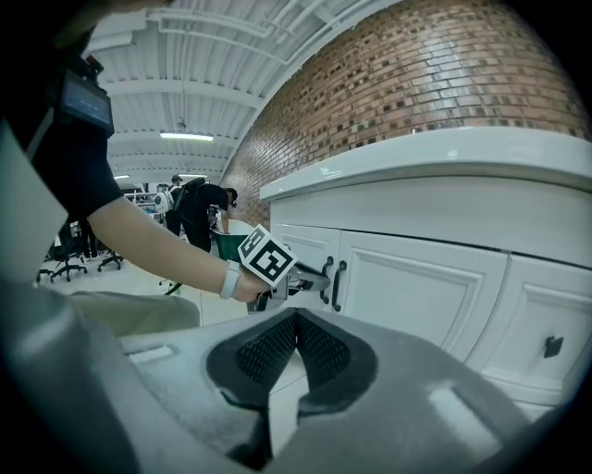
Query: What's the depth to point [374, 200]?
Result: 23.0 cm
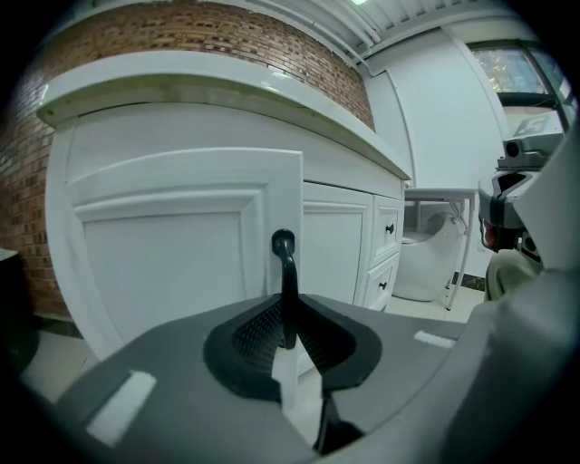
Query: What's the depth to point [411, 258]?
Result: 69.3 cm
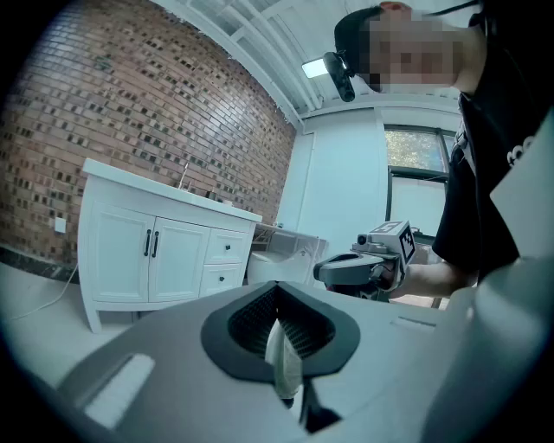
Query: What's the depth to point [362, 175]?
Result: 139.2 cm
